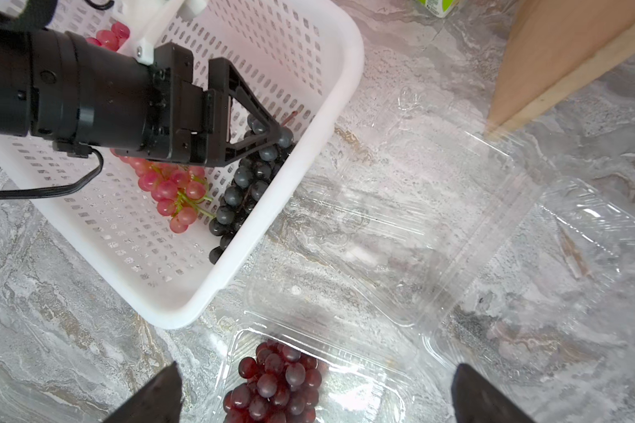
For alignment with the white basket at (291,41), how should the TCP move sideways and vertically in the tool frame?
a: left 0.8 inches, up 4.5 inches b: left 0.8 inches, down 4.5 inches c: right 0.8 inches, down 4.5 inches d: right 0.8 inches, up 4.5 inches
a
Along the approach axis only, how far from the fingertips to the white basket?
a: 8.9 inches b: 5.5 inches c: 23.6 inches d: 14.5 inches
a
